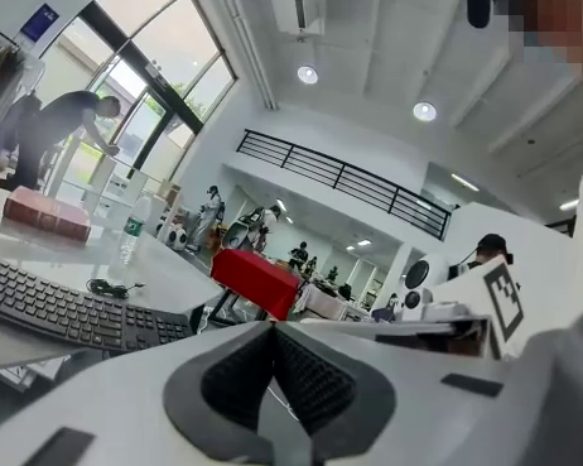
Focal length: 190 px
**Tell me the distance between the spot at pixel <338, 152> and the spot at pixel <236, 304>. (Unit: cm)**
398 centimeters

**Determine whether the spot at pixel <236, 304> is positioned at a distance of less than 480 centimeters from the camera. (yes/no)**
Yes

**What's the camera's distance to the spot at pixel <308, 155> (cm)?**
442 centimeters

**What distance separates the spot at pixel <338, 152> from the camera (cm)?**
434 centimeters

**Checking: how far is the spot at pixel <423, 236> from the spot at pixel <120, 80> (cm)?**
665 centimeters

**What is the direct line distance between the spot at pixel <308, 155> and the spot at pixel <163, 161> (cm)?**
335 centimeters

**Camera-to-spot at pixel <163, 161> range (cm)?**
339 centimeters

